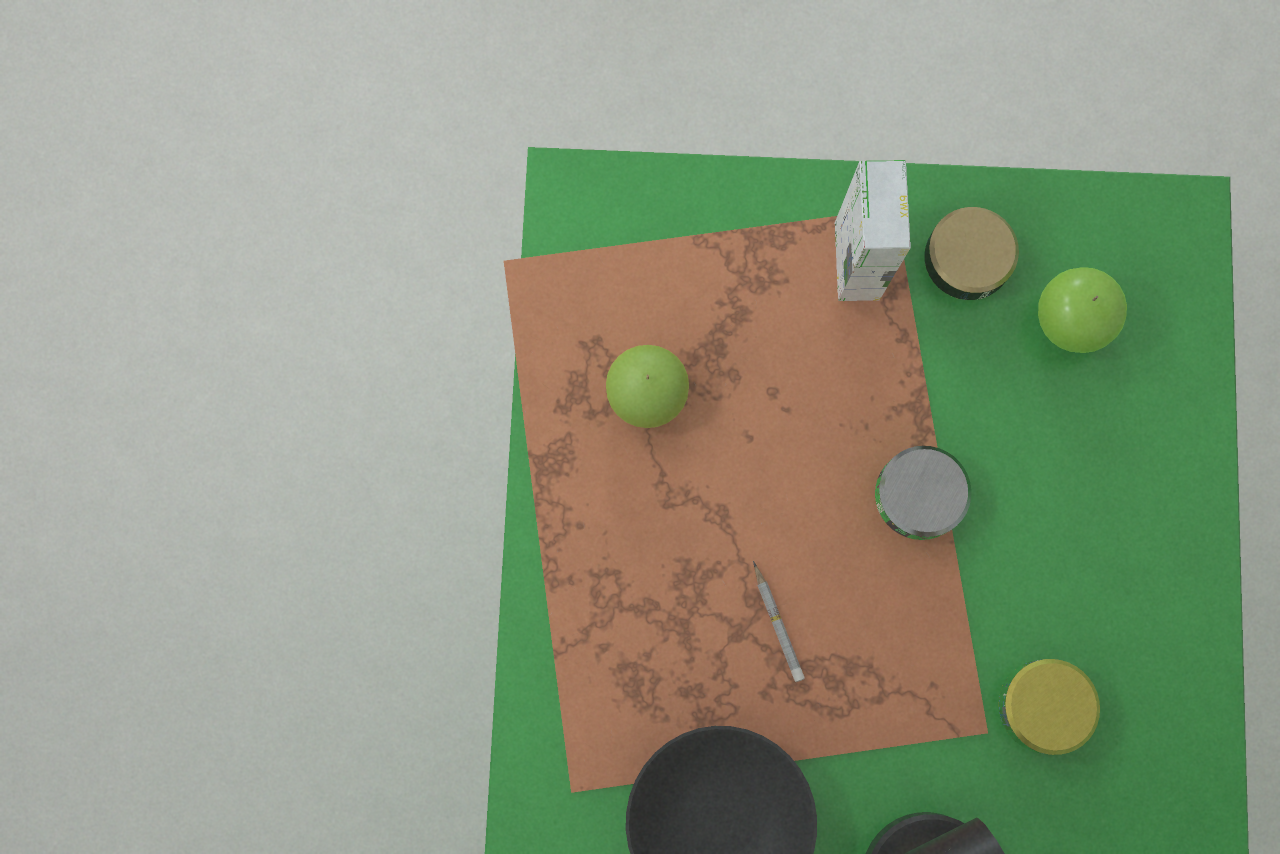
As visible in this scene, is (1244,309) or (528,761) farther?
(1244,309)

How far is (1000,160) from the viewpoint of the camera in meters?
2.310

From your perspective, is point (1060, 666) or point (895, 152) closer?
point (1060, 666)

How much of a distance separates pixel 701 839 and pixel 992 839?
0.879ft

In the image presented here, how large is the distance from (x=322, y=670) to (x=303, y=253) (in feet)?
2.063

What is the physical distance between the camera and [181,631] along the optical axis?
85.89 inches

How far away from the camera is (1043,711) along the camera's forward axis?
1.347 m

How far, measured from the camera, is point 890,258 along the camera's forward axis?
1.311 meters

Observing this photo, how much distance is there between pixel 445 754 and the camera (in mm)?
2150

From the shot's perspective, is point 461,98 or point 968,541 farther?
point 461,98

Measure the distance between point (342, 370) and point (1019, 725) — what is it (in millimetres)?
1251

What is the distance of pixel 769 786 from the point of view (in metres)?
1.357

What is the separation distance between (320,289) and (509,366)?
312mm

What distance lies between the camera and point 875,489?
1.410 meters

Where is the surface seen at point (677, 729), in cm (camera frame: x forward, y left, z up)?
(137.7, -3.4, -27.8)

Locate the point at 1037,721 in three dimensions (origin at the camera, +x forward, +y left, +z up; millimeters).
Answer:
(1345, -356, -264)

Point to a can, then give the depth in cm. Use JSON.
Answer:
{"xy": [1049, 706], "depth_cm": 134.8}

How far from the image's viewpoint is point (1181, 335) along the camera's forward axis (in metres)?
1.445
